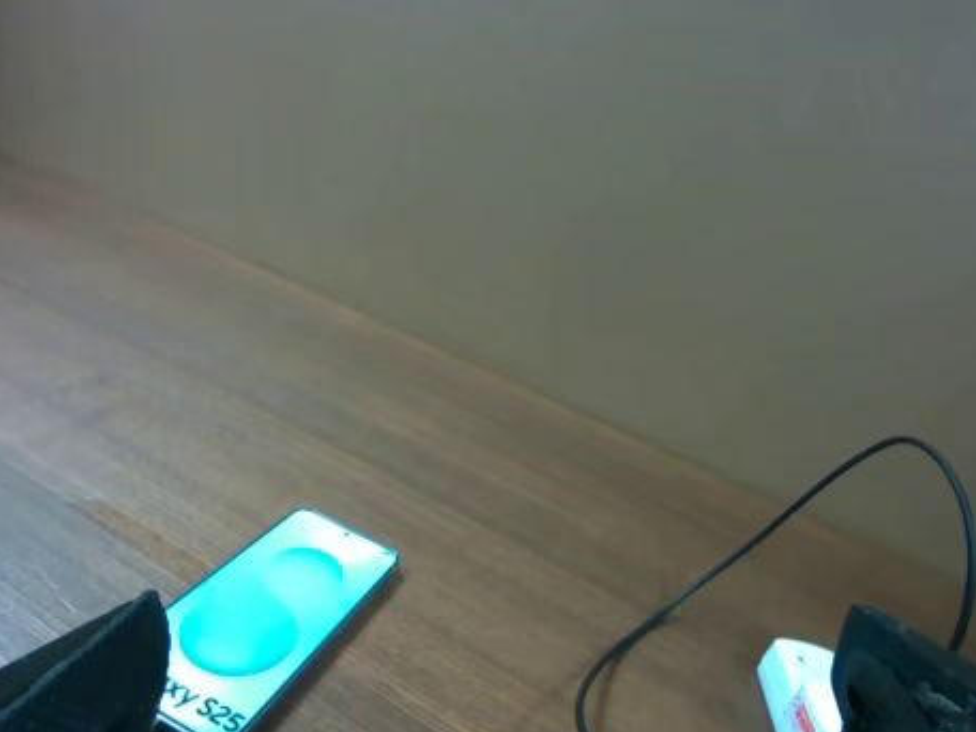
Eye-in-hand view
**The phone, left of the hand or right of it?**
left

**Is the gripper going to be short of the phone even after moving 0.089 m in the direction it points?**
yes

